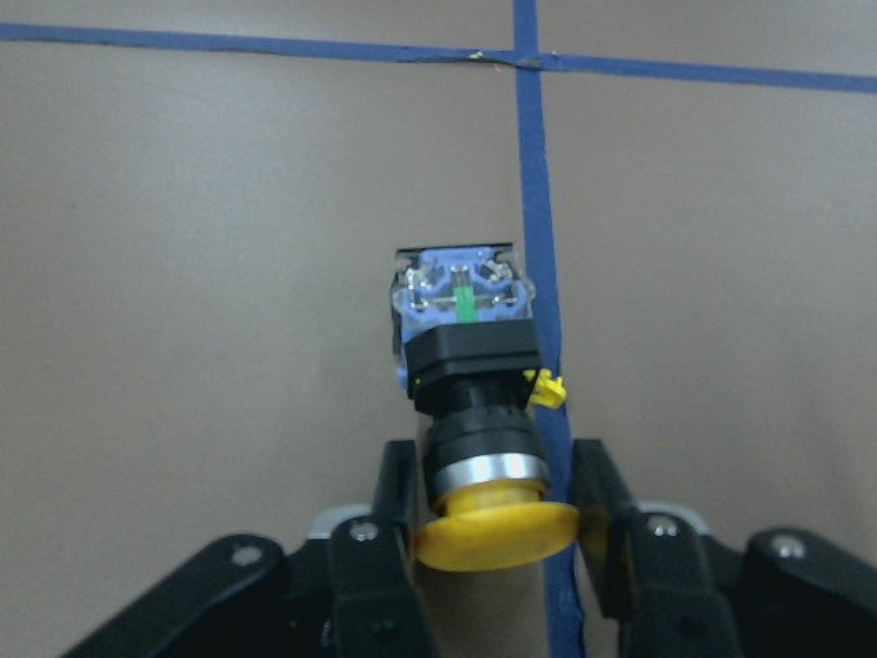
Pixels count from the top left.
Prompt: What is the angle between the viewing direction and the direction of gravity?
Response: Roughly 29°

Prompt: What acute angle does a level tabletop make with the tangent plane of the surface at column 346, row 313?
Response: Roughly 0°

